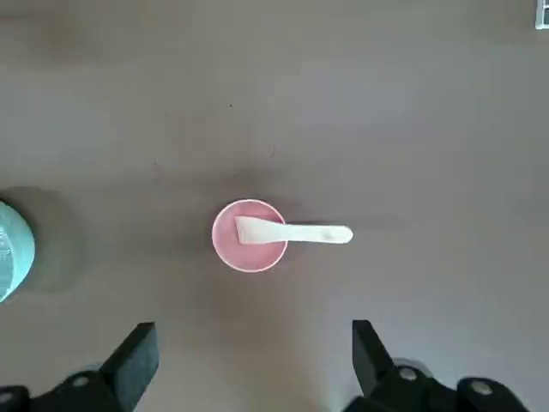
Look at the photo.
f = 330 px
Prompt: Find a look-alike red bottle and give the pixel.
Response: I'd need a view that shows the look-alike red bottle, and this one doesn't.

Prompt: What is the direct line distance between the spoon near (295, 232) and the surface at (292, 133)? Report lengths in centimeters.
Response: 16.3 cm.

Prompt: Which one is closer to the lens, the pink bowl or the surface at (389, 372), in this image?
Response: The surface at (389, 372).

